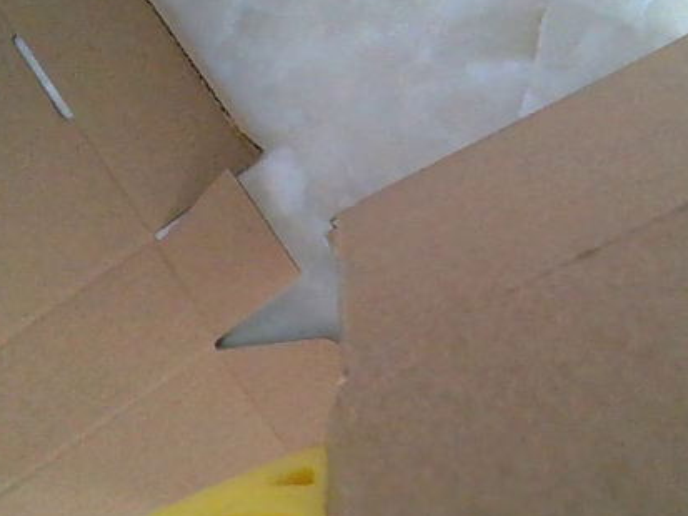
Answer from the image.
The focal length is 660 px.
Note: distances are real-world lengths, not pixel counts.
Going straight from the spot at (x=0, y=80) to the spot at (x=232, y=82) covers 9.1 centimeters.
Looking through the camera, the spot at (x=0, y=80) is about 25.3 centimeters away.
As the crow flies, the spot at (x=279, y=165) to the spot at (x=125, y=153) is 6.0 centimeters.
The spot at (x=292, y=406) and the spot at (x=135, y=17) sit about 16.3 centimeters from each other.
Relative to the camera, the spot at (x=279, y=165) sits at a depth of 25.3 centimeters.
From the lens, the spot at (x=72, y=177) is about 25.4 centimeters away.
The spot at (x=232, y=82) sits 25.1 centimeters from the camera.
